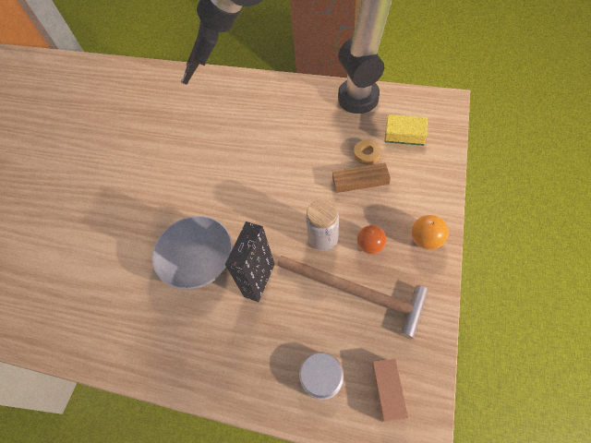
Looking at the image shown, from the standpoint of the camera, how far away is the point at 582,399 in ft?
4.59

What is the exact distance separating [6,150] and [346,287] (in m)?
1.07

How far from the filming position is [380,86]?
119.4 centimetres

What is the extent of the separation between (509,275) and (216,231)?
1258 mm

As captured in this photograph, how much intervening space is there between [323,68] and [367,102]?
3.565ft

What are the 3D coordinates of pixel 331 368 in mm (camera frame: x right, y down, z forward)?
(70, 283, 782)

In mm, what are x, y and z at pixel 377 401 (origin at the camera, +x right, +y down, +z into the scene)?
(157, 344, 780)

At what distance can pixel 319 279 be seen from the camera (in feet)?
2.92

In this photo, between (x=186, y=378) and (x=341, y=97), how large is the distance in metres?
0.81

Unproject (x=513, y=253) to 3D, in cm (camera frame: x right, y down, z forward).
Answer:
(90.2, 13.2, 168.0)

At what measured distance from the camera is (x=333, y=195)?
3.346 feet

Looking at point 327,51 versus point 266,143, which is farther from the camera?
point 327,51

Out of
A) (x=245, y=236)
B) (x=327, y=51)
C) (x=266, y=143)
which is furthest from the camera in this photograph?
(x=327, y=51)

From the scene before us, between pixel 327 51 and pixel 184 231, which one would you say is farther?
pixel 327 51

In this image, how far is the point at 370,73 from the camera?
1.04m

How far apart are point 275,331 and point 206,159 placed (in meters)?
0.52

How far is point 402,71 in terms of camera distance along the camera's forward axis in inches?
89.00

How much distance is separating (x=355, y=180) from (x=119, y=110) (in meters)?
0.76

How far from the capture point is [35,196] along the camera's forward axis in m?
1.10

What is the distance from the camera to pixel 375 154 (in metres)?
1.05

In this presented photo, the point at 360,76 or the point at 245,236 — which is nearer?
the point at 245,236

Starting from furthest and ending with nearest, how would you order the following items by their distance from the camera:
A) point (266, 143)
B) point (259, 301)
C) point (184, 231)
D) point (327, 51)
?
1. point (327, 51)
2. point (266, 143)
3. point (184, 231)
4. point (259, 301)

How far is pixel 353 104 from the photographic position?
3.678 feet
